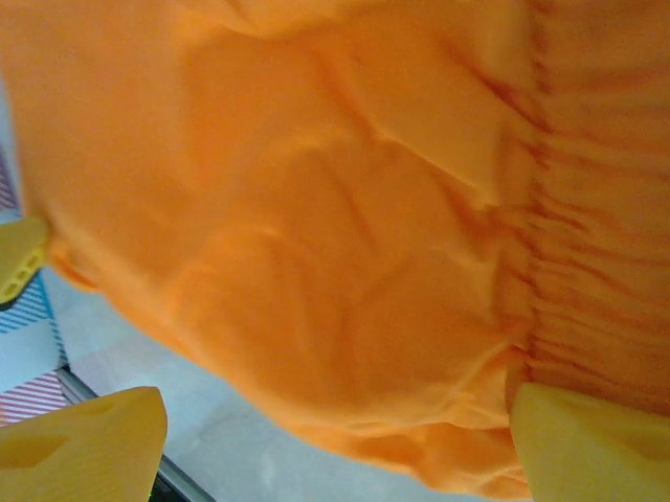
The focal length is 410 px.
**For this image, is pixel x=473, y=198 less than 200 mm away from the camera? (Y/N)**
Y.

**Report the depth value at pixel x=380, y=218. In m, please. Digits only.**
0.115

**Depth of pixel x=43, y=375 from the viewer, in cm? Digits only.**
63.9

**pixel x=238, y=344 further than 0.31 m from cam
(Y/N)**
N.

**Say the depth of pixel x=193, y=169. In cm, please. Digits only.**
16.2

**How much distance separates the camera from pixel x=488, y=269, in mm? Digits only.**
101

